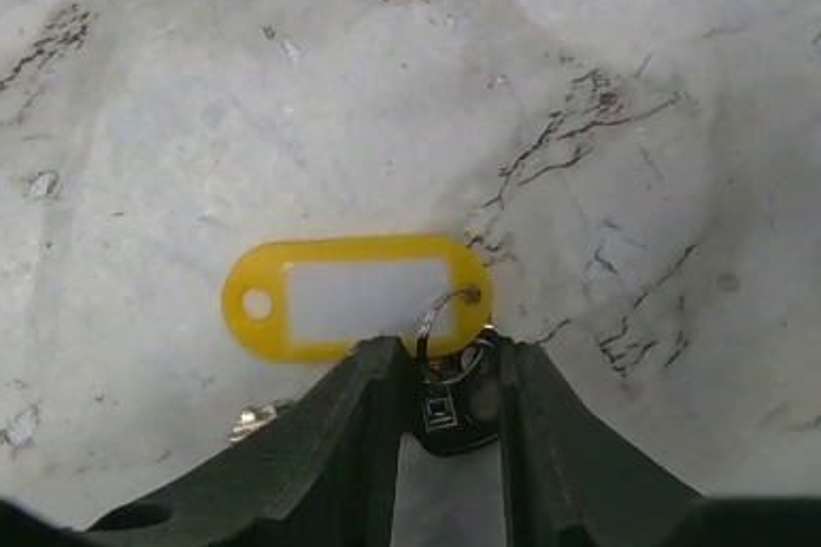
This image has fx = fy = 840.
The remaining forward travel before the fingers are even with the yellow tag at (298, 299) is 10 millimetres.
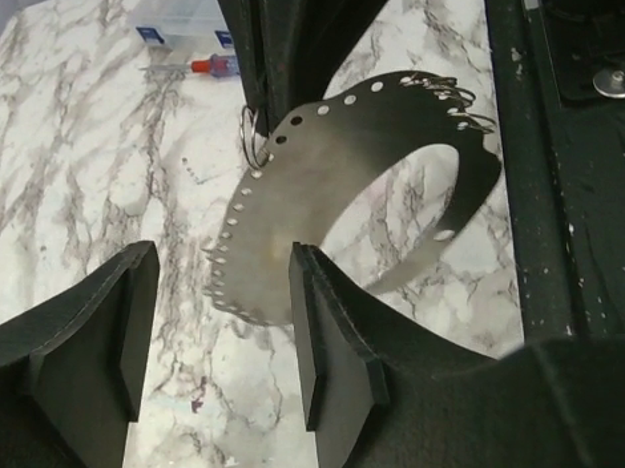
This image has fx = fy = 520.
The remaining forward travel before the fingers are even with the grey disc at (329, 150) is 48 millimetres.
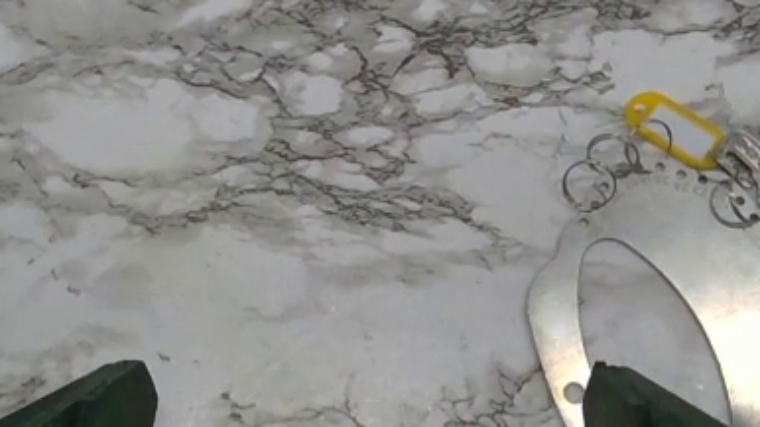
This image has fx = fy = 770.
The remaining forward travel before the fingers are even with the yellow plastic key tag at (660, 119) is 201 millimetres.
